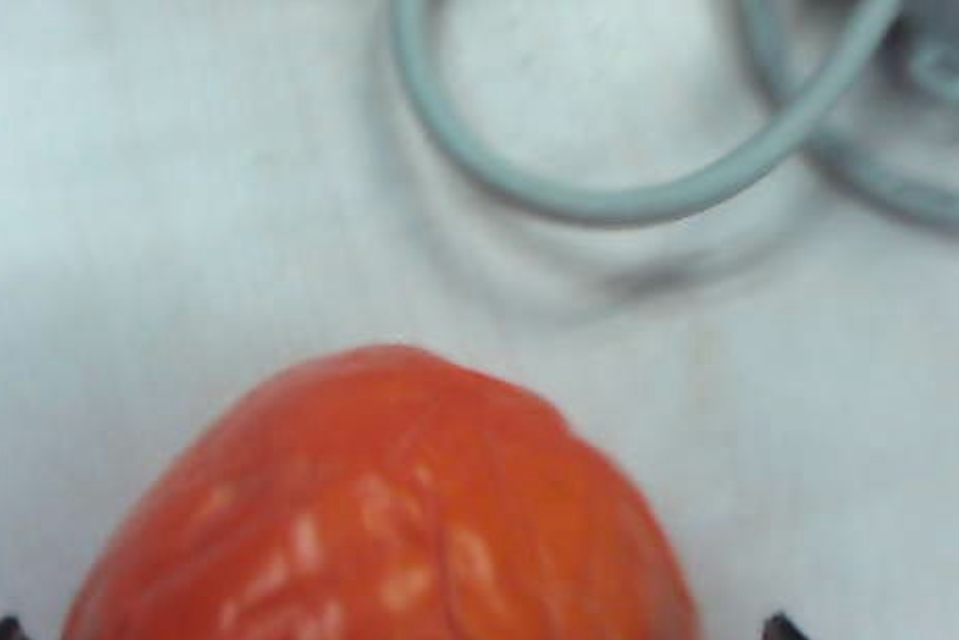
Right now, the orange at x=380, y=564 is 1.1 cm from the gripper tips.
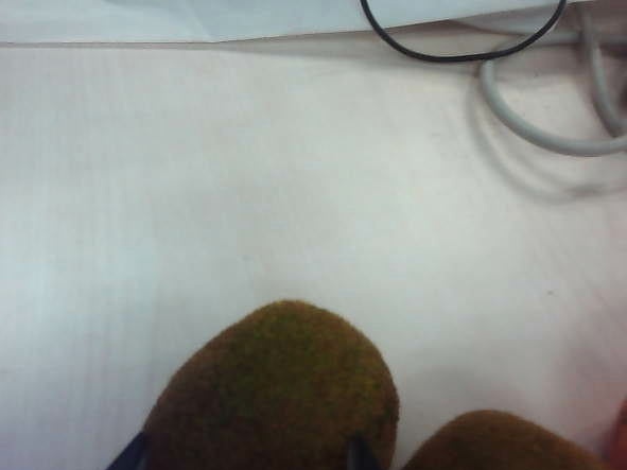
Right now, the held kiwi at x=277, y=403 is 1.0 cm from the gripper tips.
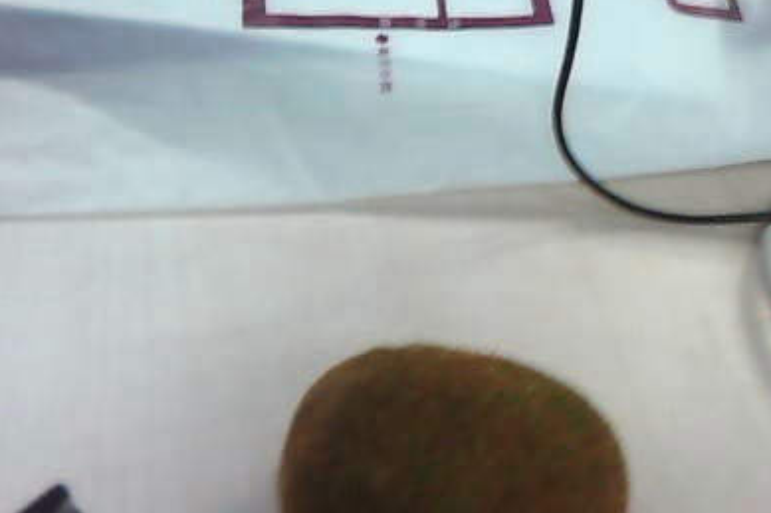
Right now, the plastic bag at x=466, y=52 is 18.8 cm from the gripper tips.
